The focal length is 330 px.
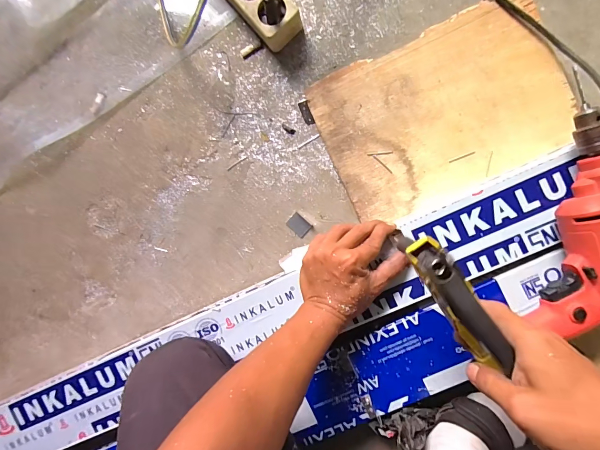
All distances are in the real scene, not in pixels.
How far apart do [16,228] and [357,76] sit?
0.578 m

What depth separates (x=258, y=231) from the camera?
48.5 cm

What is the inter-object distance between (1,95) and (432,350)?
74.7 centimetres

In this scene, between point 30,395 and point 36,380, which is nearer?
point 30,395

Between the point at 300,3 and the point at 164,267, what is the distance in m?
0.435

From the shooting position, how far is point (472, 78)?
1.415ft

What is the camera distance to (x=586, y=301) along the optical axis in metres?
0.345

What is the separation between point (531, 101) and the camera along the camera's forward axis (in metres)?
0.425

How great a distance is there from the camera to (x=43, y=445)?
0.485m

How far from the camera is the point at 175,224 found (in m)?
0.502

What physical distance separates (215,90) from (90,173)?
0.236 m

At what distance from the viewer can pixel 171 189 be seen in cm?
49.9

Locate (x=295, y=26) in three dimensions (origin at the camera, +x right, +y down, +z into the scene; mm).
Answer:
(-6, -268, 439)

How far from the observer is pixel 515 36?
1.378 feet

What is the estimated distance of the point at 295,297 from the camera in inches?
17.21

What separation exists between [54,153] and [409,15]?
56.4 cm

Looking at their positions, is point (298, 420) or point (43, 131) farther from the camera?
point (43, 131)

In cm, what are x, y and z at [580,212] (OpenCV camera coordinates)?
(29.8, -1.3, 34.6)

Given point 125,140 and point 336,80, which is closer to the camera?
point 336,80

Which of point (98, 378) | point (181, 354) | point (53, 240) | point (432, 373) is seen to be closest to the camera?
point (181, 354)

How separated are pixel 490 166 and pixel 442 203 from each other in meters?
0.080

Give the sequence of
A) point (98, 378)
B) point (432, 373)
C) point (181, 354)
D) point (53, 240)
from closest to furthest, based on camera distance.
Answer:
point (181, 354) → point (432, 373) → point (98, 378) → point (53, 240)

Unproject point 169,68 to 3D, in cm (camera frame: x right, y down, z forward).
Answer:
(-19.5, -23.3, 48.5)
